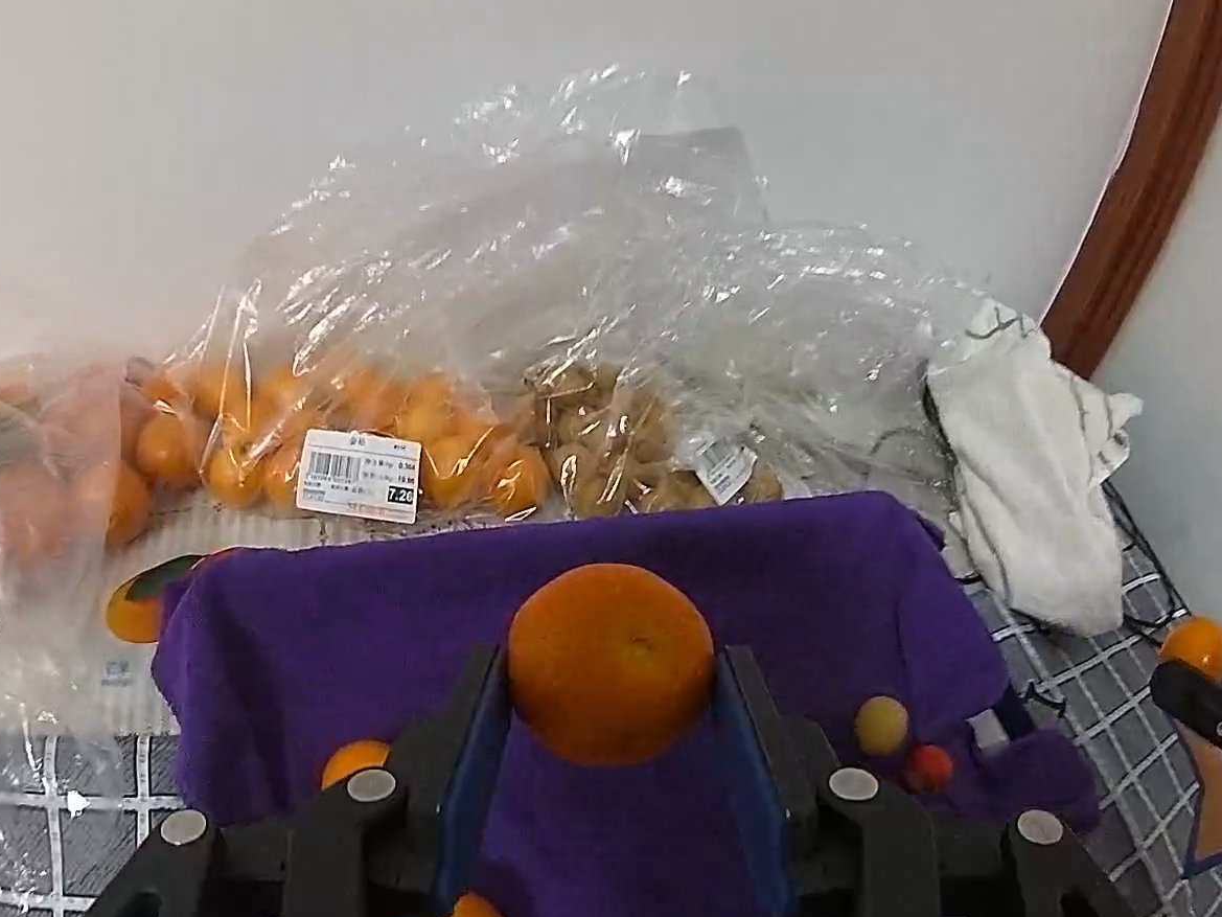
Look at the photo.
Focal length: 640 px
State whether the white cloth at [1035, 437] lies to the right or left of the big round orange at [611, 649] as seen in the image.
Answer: Right
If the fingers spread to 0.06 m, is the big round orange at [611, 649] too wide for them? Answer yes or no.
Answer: No
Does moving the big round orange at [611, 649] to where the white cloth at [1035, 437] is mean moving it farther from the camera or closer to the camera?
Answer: Farther
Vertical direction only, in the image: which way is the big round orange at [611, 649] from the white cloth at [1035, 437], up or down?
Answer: Down
